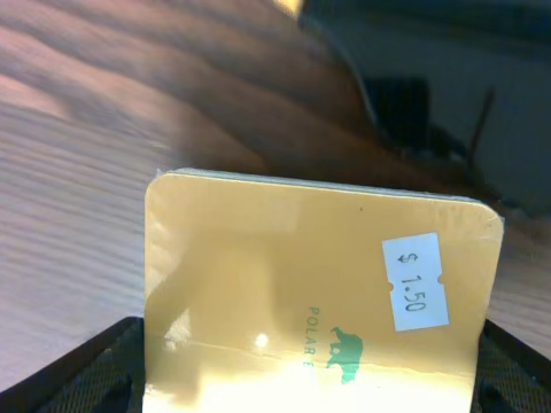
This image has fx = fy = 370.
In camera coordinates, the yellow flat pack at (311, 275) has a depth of 80 mm.
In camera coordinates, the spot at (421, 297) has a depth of 78 mm.
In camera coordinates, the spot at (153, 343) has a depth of 87 mm.
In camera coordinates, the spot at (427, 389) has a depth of 81 mm.
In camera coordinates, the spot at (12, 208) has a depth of 122 mm.
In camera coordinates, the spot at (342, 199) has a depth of 77 mm.
